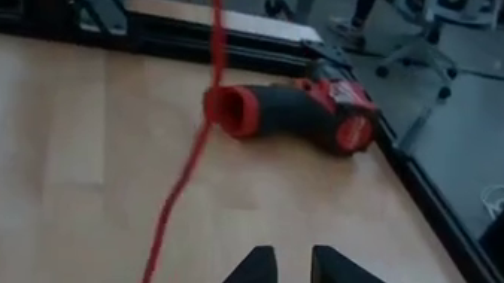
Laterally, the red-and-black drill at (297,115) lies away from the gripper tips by 3.8 centimeters right.
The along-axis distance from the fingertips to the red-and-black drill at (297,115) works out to 38.0 centimeters.
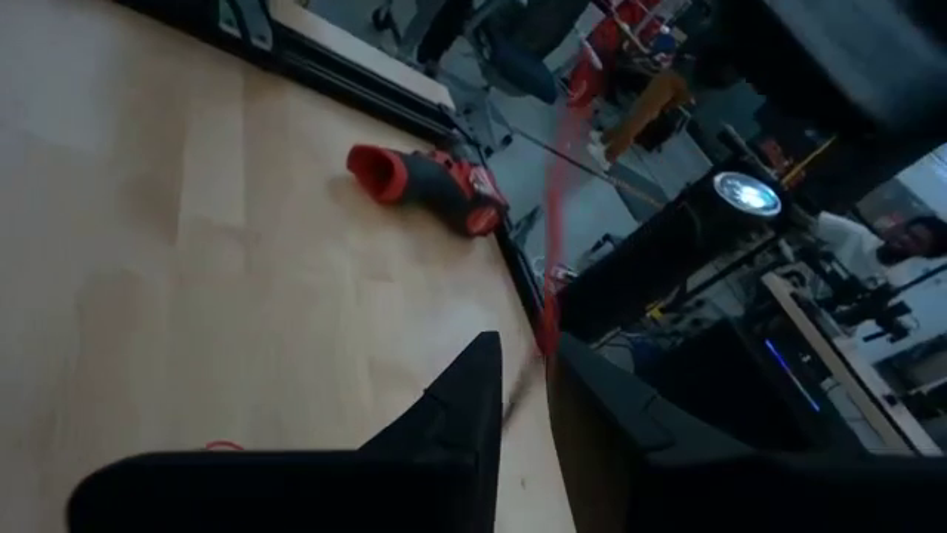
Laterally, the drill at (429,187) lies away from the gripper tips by 6.1 centimeters left.
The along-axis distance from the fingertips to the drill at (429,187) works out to 39.6 centimeters.
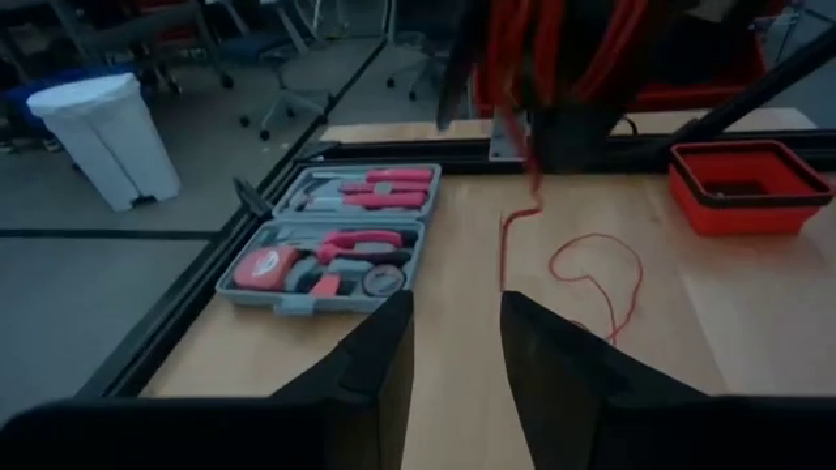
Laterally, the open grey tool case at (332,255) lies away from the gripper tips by 10.7 centimeters left.
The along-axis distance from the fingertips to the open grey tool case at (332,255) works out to 32.7 centimeters.
